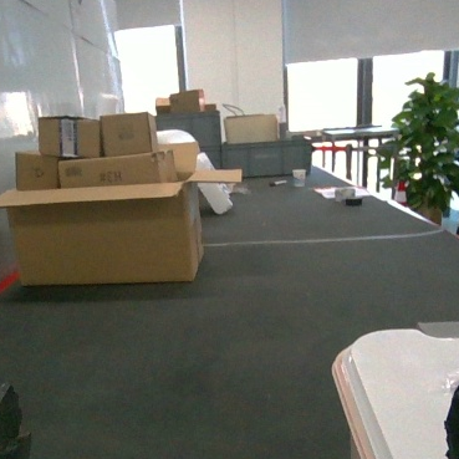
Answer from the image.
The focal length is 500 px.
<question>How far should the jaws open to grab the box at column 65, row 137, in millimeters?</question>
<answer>~93 millimeters</answer>
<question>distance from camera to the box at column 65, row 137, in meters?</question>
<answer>~1.235 meters</answer>
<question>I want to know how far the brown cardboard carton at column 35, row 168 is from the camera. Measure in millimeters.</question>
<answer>~1258 millimeters</answer>
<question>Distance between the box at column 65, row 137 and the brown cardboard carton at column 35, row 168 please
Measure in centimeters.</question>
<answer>~11.0 centimeters</answer>
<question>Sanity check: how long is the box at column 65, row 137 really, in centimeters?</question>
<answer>~14.8 centimeters</answer>
